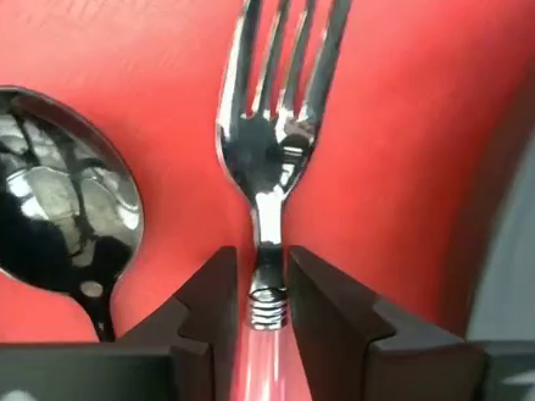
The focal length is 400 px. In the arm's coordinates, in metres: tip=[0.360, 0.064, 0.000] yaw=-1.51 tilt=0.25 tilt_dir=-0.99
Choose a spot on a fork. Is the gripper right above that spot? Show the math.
Fork: pixel (272, 155)
Where the gripper would land: (261, 264)
Gap right in the image ≈ 0.001 m
Gap up in the image ≈ 0.030 m
Image right, in the arm's axes = (cos(yaw), sin(yaw)) = (cos(-1.51), sin(-1.51)) = (0.061, -0.998)
Image up, in the arm's axes = (-sin(yaw), cos(yaw)) = (0.998, 0.061)
Move = gap right × image right + gap up × image up = 0.001 × (0.061, -0.998) + 0.030 × (0.998, 0.061) = (0.030, 0.001) m
Target = tip + move = (0.360, 0.064) + (0.030, 0.001) = (0.390, 0.065) m
Distance to move = √(0.030² + 0.001²) = 0.030 m
Lined up (within 0.02 m)? 0.030 ≥ 0.02, so no
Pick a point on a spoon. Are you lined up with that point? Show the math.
Spoon: pixel (45, 204)
Where the gripper would land: (261, 264)
Gap right in the image ≈ -0.052 m
Gap up in the image ≈ 0.022 m
Image right, in the arm's axes = (cos(yaw), sin(yaw)) = (cos(-1.51), sin(-1.51)) = (0.061, -0.998)
Image up, in the arm's axes = (-sin(yaw), cos(yaw)) = (0.998, 0.061)
Move = gap right × image right + gap up × image up = -0.052 × (0.061, -0.998) + 0.022 × (0.998, 0.061) = (0.019, 0.053) m
Target = tip + move = (0.360, 0.064) + (0.019, 0.053) = (0.379, 0.117) m
Distance to move = √(0.019² + 0.053²) = 0.056 m
Lined up (within 0.02 m)? 0.056 ≥ 0.02, so no
